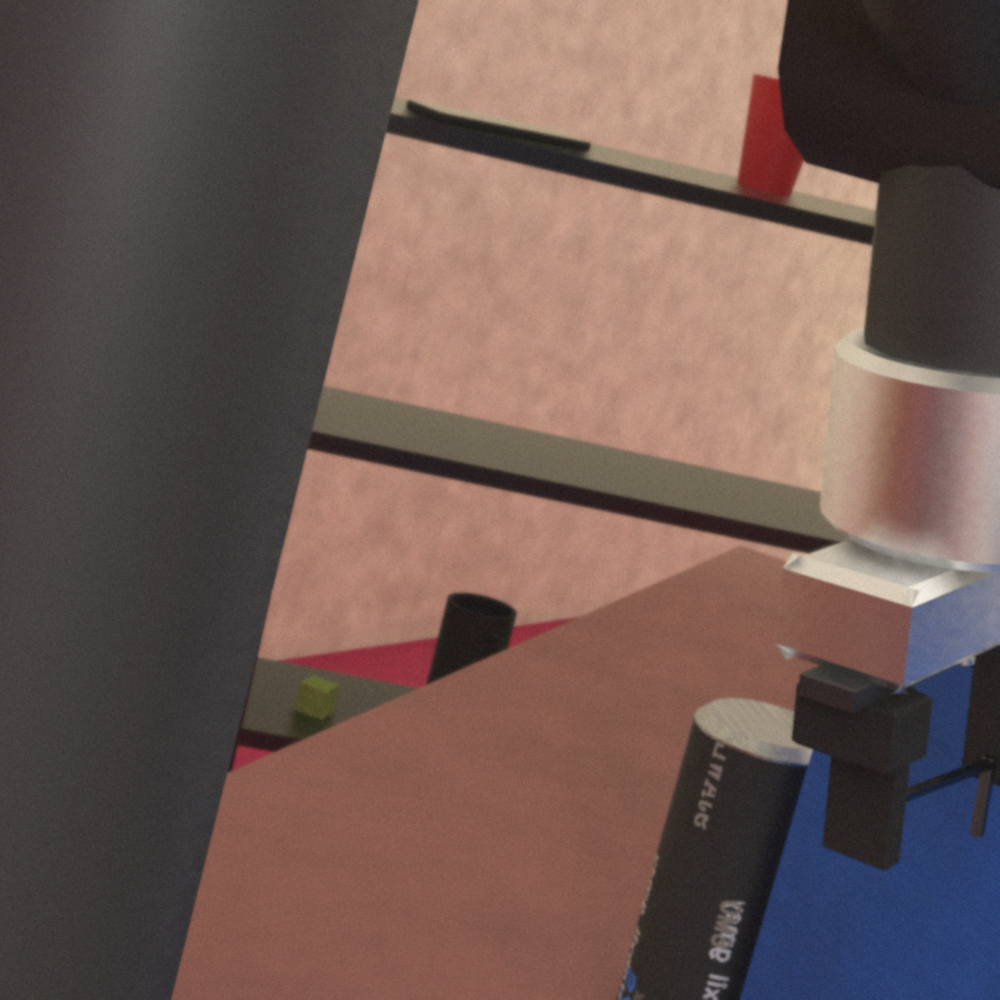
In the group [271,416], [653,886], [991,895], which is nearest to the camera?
[271,416]

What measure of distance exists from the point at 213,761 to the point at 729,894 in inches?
20.77

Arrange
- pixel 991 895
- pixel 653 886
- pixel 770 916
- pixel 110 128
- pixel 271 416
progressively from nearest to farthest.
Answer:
pixel 110 128 < pixel 271 416 < pixel 991 895 < pixel 770 916 < pixel 653 886

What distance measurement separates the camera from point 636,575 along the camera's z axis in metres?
4.701

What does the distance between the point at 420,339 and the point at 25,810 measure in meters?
3.646

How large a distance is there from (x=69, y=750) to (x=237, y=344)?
0.158 ft

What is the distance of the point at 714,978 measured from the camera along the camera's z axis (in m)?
0.767

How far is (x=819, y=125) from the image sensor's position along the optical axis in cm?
50.0

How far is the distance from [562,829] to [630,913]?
81 mm

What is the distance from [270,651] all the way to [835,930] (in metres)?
3.189

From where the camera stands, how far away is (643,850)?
99.0cm

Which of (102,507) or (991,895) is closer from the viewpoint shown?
(102,507)

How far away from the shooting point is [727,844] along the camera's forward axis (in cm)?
75.6

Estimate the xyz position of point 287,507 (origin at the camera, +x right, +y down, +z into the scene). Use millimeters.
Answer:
(-25, 1, 252)

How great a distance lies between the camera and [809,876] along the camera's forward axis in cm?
71.2

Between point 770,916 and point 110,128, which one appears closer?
point 110,128

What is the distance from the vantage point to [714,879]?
29.91 inches

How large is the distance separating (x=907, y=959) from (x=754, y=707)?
15.1 centimetres

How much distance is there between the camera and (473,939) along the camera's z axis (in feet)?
2.816

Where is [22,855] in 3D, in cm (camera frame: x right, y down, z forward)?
(-5.2, 3.9, 23.9)

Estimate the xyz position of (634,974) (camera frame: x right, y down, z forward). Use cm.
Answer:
(4.9, 17.1, 78.5)

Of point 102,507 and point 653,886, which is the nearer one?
point 102,507

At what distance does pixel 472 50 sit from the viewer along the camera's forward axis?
12.192 feet
